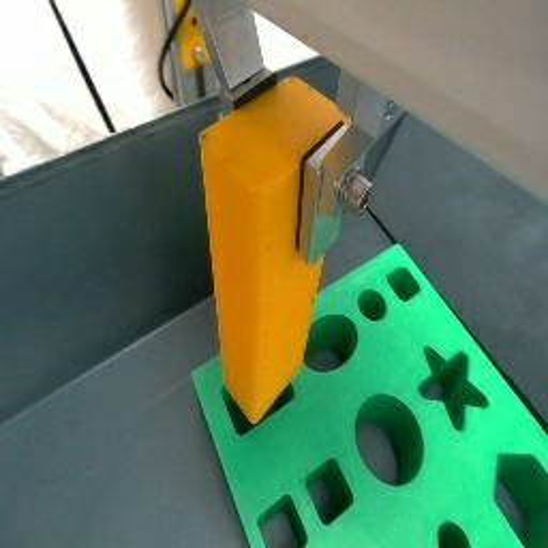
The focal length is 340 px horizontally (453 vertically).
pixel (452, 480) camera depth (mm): 242
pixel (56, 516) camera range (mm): 266
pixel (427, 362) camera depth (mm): 285
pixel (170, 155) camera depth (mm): 285
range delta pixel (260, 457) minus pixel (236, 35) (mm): 129
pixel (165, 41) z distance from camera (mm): 290
